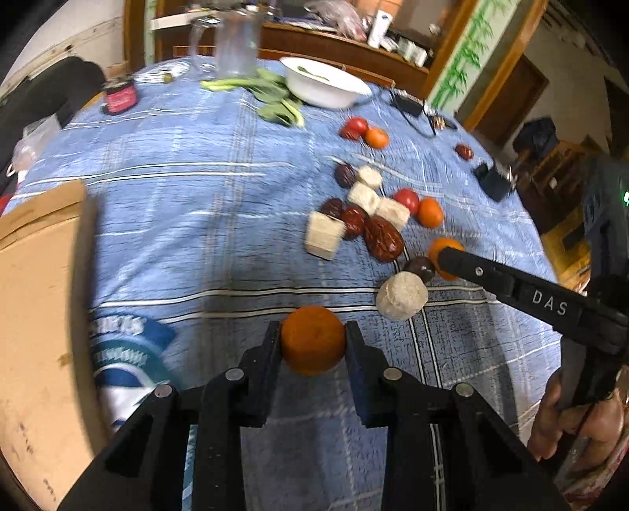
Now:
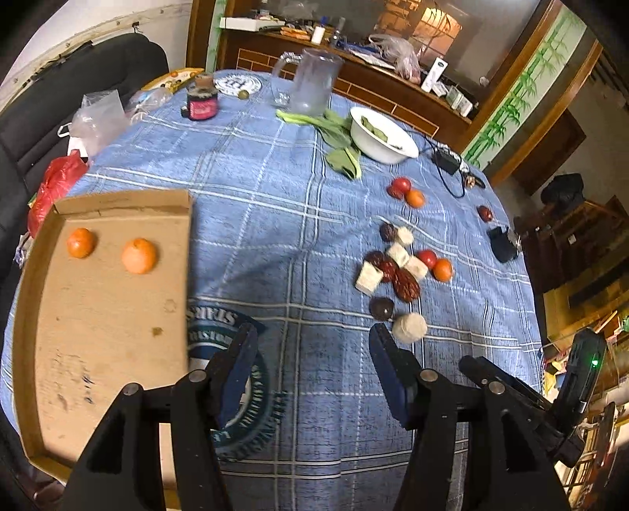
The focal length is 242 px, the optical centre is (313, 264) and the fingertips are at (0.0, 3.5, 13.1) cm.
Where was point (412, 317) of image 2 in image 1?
[403, 280]
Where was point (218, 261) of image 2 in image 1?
[120, 254]
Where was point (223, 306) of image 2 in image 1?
[125, 311]
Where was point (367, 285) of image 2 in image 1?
[325, 244]
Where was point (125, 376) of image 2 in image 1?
[46, 421]
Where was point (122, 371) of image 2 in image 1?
[42, 415]
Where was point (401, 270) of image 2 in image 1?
[372, 217]
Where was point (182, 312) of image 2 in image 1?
[79, 330]
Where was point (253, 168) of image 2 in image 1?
[166, 138]
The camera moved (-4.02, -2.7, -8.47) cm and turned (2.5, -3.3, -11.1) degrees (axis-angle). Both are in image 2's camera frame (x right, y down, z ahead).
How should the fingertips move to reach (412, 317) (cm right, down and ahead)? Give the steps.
In image 1: (403, 280)
Lens distortion: small
Corrected for the turn = (403, 280) rotated by (-2.5, 3.3, 11.1) degrees = (414, 310)
Parallax in y = 310 - 317 = -7 px, too small to triangulate
Depth ≈ 24.2 cm
Right of the camera ≈ 10.7 cm
Down from the camera ≈ 5.7 cm
From the fingertips = (right, down, depth) - fingertips = (10.7, 5.7, 24.2) - (0.0, 3.5, 13.1) = (10.7, 2.2, 11.1) cm
Between the fingers? no
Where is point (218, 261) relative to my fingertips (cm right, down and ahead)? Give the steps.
In image 1: (120, 254)
Lens distortion: too large to triangulate
Depth ≈ 23.8 cm
Right of the camera ≈ -9.9 cm
Down from the camera ≈ -0.3 cm
From the fingertips = (right, down, depth) - fingertips = (-9.9, -0.3, 23.8) - (0.0, 3.5, 13.1) = (-9.9, -3.8, 10.7) cm
Between the fingers? no
